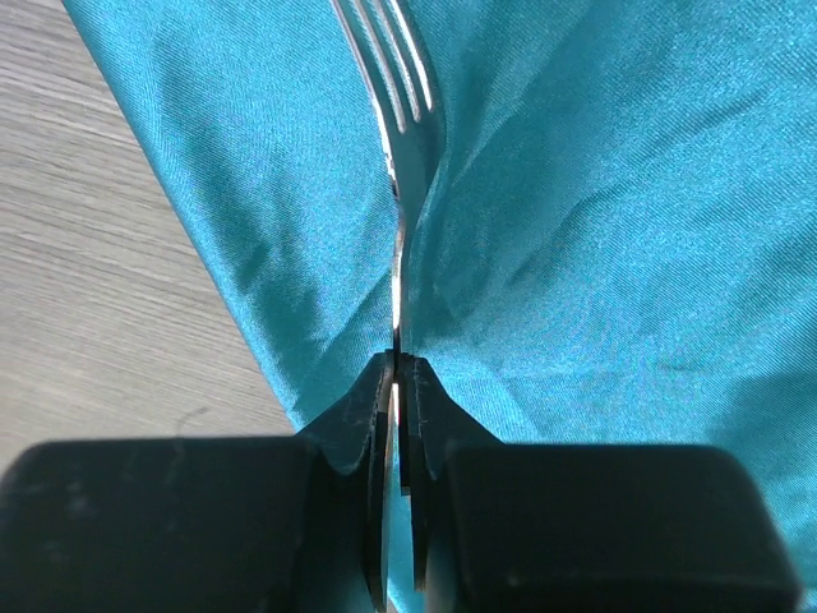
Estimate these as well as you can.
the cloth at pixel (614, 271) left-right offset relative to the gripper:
Right by 56 millimetres.
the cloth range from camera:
131 millimetres.
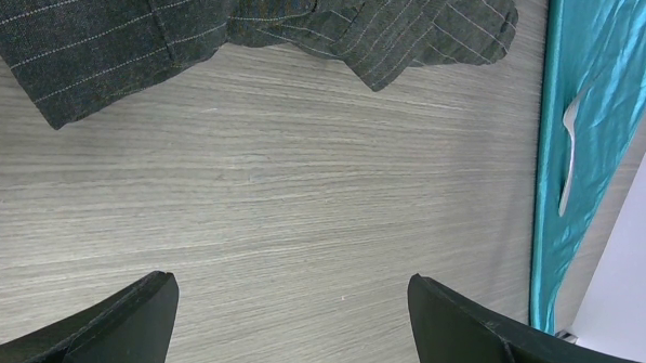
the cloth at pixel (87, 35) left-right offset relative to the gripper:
Left by 66 millimetres.
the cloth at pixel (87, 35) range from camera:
138 millimetres.
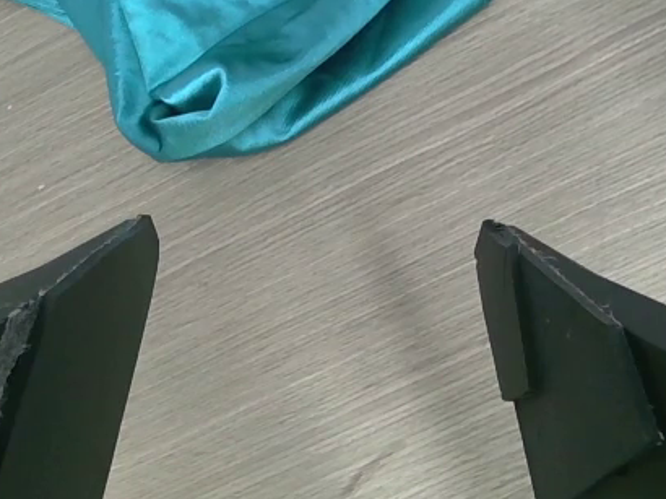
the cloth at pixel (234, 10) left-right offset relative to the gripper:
Left by 54 millimetres.
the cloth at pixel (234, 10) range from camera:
373 millimetres.
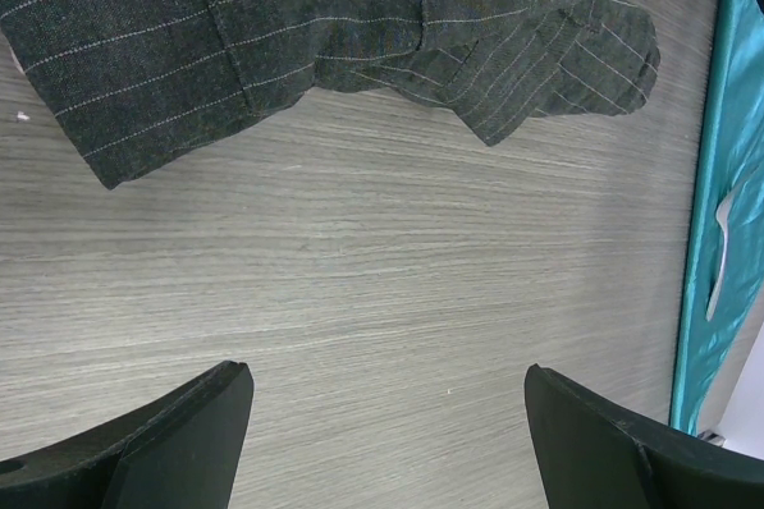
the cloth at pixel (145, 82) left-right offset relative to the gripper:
Left by 65 millimetres.
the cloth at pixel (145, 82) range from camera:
136 millimetres.
